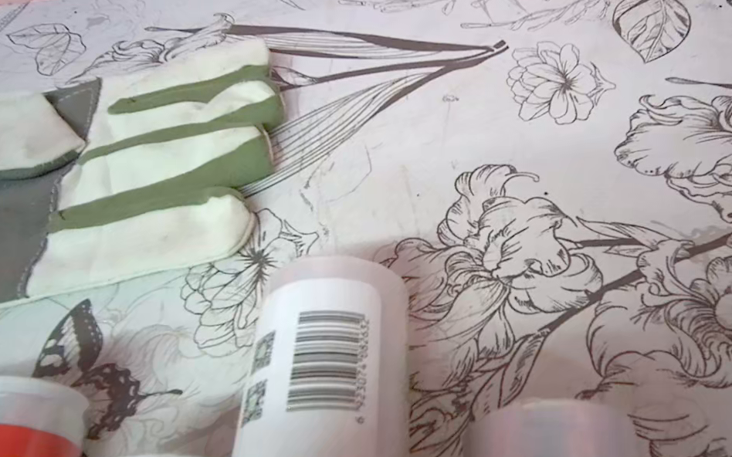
Estimate depth: the spot at (586, 390).
=> 0.170 m
the spot at (307, 348) or the spot at (278, 5) nearer to camera
=> the spot at (307, 348)
What's the z-distance of the spot at (598, 286) from the camera?
=> 0.191 m
I need to know which of the spot at (280, 85) and the spot at (54, 10) is farther from the camera.
=> the spot at (54, 10)
Find the depth of the spot at (112, 96).
=> 0.315 m
how far away is the spot at (598, 286) from the spot at (307, 348)
=> 0.114 m
